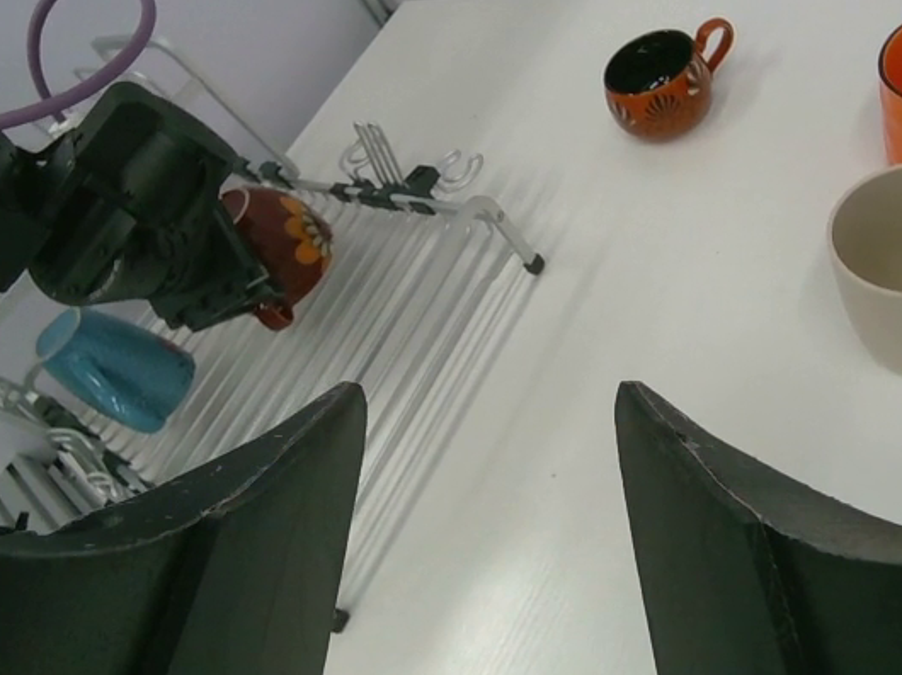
The true width of the grey-blue mug at (114, 368) is 7.5 cm.
From the lens, the grey-blue mug at (114, 368) is about 53.5 cm away.
